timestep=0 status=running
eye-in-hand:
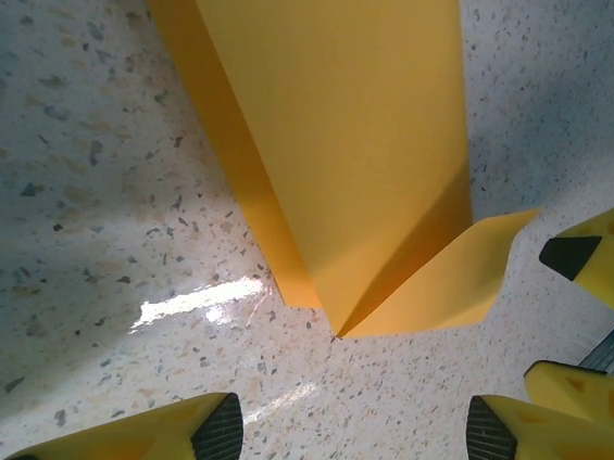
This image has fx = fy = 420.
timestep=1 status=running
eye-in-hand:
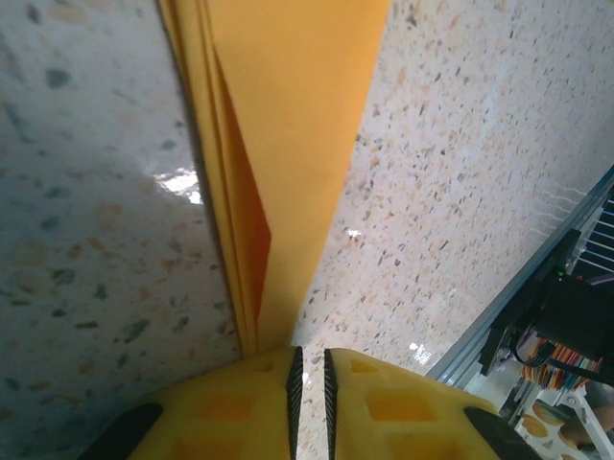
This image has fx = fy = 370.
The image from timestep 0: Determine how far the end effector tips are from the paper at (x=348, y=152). 0.067 m
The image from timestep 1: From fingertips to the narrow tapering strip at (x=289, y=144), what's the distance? 0.057 m
